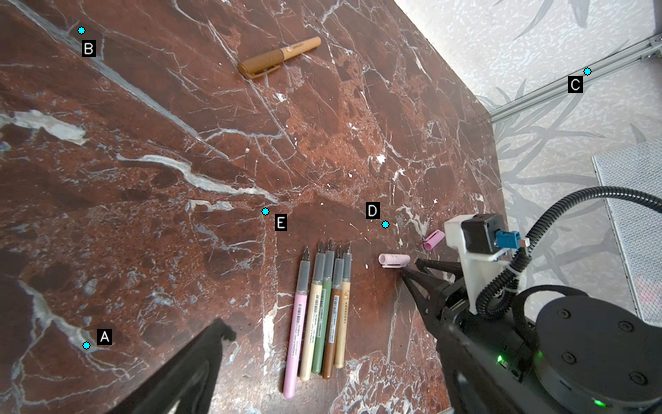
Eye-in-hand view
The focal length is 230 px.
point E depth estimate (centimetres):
23.0
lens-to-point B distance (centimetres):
17.0
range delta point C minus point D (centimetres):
31.1
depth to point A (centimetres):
14.3
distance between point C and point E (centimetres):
96.2
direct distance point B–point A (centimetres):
20.5
